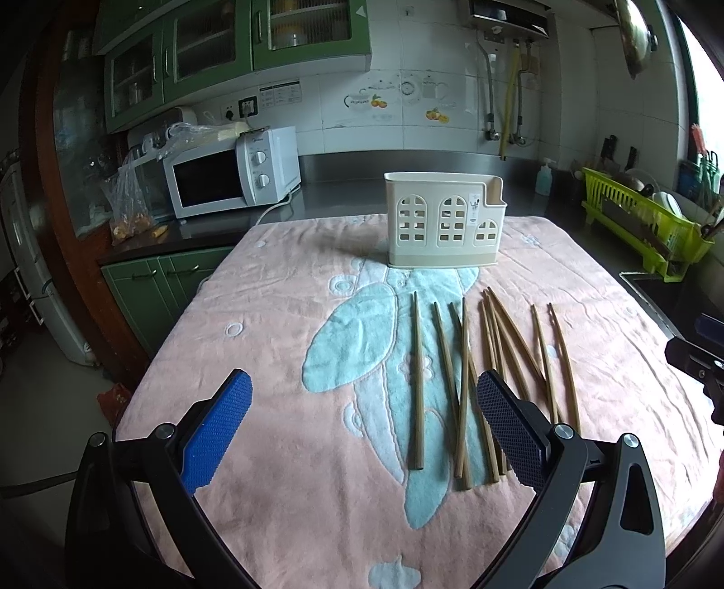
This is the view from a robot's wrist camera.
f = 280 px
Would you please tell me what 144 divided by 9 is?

16

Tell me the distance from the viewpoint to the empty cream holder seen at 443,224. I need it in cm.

41.0 cm

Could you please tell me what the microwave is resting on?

The microwave is resting on the dark kitchen counter.

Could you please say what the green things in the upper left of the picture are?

They are green wall cabinets with glass panes in their doors.

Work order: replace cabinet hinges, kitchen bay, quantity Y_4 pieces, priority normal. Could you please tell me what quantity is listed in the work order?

Y_4 pieces

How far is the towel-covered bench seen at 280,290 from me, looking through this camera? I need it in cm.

41.4 cm

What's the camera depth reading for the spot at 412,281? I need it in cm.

41.9 cm

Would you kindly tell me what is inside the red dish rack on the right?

The dish rack on the right is actually yellow-green rather than red, and it holds some kitchenware.

